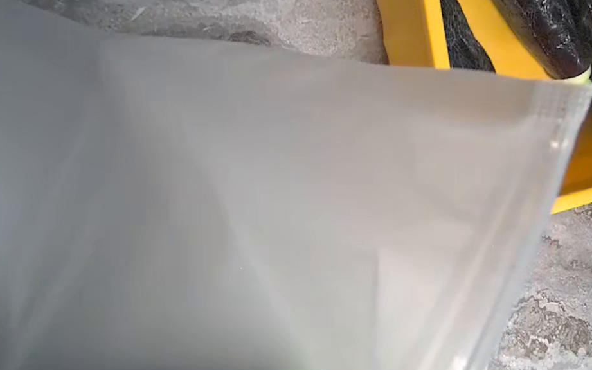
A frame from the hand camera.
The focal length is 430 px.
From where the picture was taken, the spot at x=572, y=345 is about 295 millimetres away.
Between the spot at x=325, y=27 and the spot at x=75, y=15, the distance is 111 millimetres.
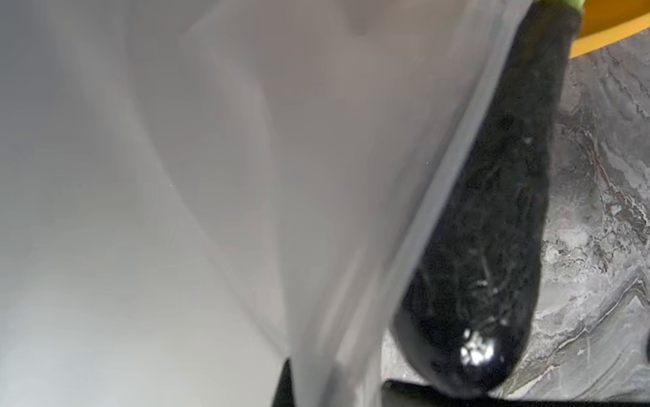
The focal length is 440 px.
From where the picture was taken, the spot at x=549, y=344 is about 353 millimetres away.
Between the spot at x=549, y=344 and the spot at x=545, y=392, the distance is 33 millimetres.
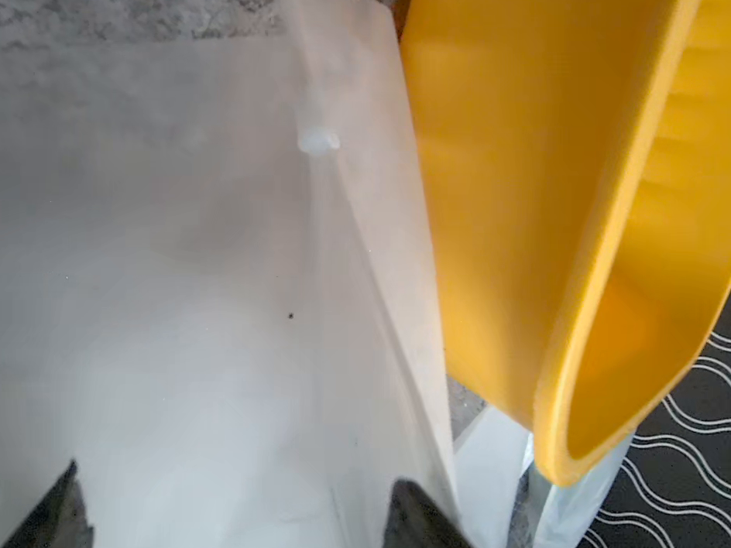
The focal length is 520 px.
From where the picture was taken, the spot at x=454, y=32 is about 134 millimetres away.
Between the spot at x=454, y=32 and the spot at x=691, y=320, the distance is 226 millimetres.
